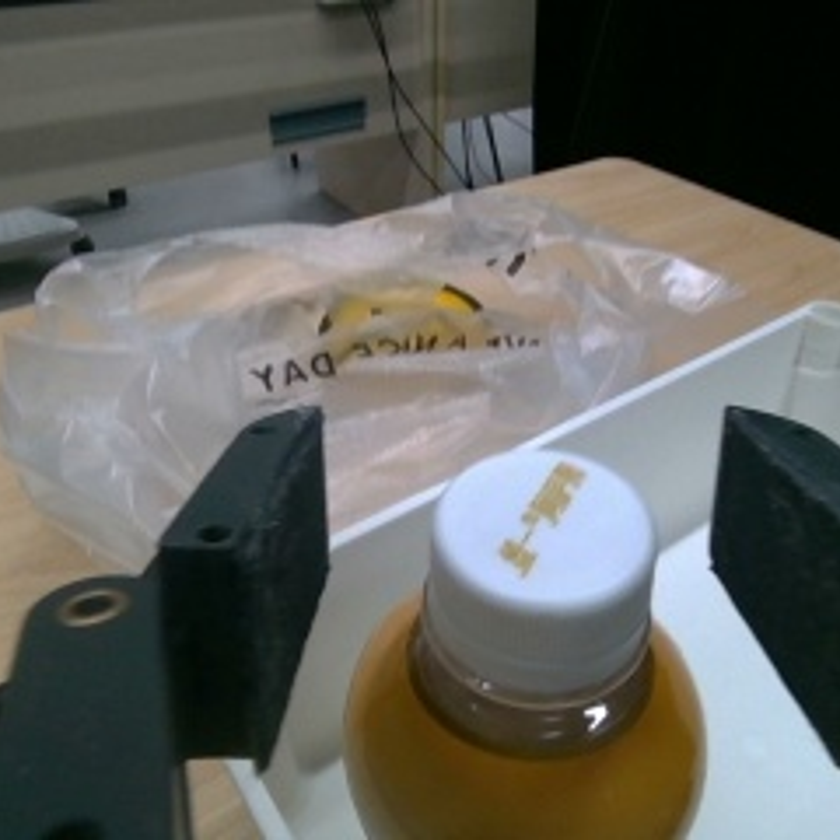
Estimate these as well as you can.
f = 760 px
> With y measured downward from the top of the image, whose center has the higher y number, the bottle near 526,715 or the white cap near 540,533?
the bottle
> Reading the picture downward from its upper edge, which comes last, the white cap near 540,533 or the bottle near 526,715?
the bottle
